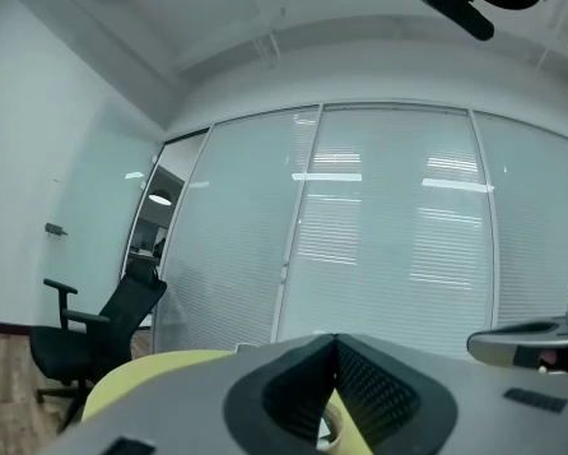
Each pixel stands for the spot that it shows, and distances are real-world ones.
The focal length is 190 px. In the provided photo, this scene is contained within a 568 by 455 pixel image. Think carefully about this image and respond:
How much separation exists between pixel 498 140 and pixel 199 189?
2162 millimetres

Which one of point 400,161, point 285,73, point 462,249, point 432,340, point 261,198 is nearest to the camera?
point 432,340

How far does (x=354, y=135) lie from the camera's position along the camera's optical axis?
1115 mm

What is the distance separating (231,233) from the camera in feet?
4.024

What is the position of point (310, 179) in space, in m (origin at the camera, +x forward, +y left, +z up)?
(1.127, -0.149, 0.291)

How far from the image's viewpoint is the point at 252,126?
152.6cm

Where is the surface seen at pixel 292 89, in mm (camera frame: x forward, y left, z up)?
(1536, -21, 1221)

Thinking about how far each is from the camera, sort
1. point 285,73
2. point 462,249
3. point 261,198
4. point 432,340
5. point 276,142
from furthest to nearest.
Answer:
point 285,73 → point 276,142 → point 261,198 → point 462,249 → point 432,340

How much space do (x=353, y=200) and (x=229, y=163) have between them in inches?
38.61

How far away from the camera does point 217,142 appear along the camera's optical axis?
64.57 inches

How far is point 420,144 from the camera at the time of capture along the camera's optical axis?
91.8cm

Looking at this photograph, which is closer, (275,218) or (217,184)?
(275,218)

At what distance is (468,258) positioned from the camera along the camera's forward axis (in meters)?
0.635

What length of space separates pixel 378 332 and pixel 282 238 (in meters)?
0.690

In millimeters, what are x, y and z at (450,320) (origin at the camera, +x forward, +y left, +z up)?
(590, -727, -421)

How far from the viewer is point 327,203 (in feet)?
3.377

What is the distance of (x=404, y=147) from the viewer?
95.5 cm

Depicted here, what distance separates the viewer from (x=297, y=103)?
1.402 metres

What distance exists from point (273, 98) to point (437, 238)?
5.573 ft

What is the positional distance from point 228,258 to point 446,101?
1.868m

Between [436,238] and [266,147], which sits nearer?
[436,238]

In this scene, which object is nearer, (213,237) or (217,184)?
(213,237)

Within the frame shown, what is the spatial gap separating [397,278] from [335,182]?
622 mm
